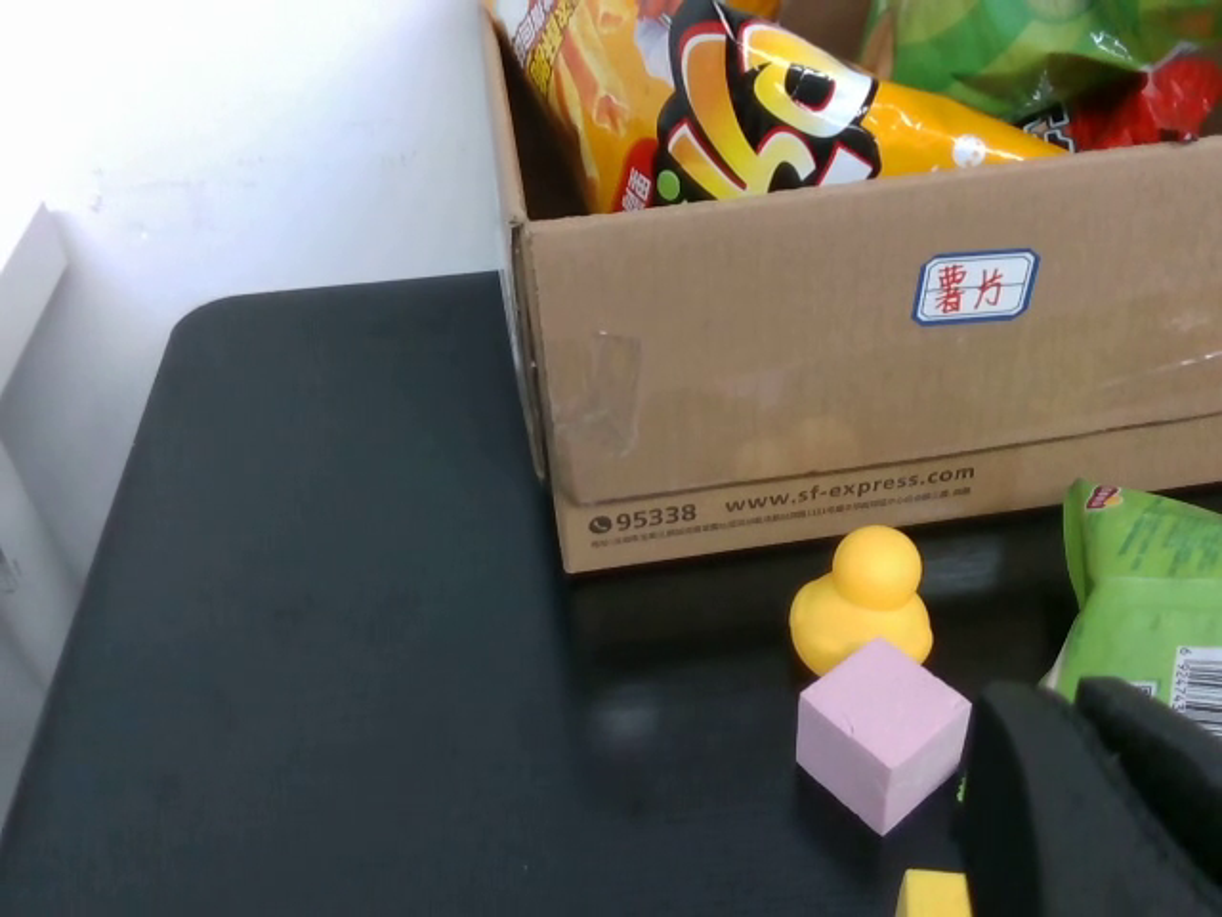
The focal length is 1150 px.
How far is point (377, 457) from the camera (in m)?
0.509
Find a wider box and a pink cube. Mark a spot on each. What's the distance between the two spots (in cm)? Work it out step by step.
Wider box: at (753, 373), depth ≈ 38.4 cm
Pink cube: at (881, 725), depth ≈ 35.0 cm
Difference in the image plane ≈ 11.5 cm
Depth difference = 38.4 - 35.0 = 3.4 cm
Straight-line distance = √(difference in the image plane² + depth difference²) = √(11.5² + 3.4²) = 12.0 cm
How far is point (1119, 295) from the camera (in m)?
0.381
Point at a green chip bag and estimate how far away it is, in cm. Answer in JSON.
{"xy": [1012, 58], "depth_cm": 37.5}
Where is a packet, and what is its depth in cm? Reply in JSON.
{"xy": [680, 100], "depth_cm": 36.6}
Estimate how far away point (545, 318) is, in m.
0.358
